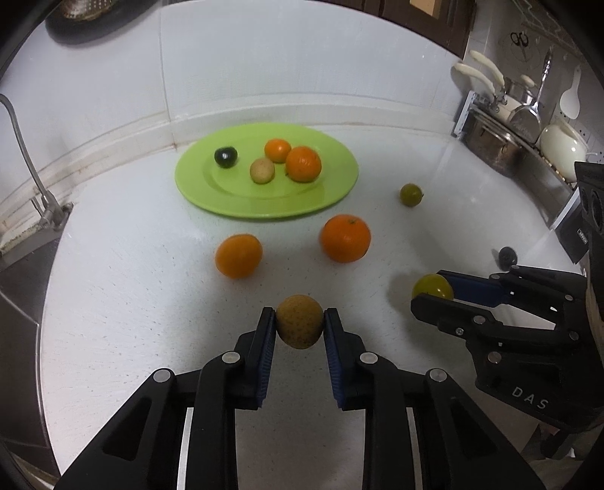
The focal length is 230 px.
**If the arm reached for the image centre instead of the little green fruit at pixel (412, 194), which way would it be off from the little green fruit at pixel (412, 194), right or left?**
left

**If you read the photo like a line of Hebrew text, does the little green fruit at pixel (412, 194) come before or after the middle?**
before

